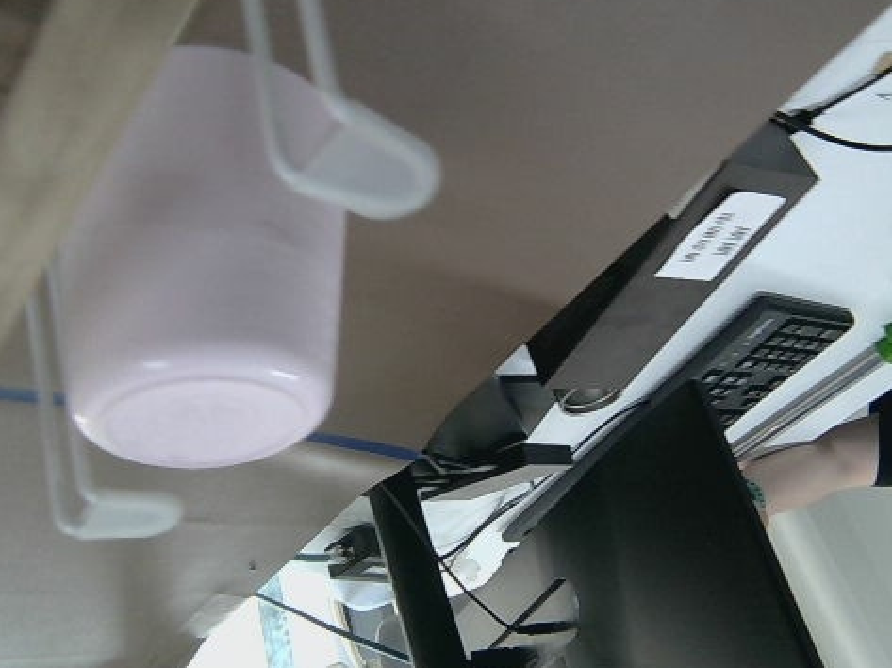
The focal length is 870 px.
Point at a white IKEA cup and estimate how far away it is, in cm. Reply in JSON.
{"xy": [197, 270], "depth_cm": 17.8}
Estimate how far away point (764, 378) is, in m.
0.871
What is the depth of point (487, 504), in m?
0.934
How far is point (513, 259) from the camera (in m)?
0.448
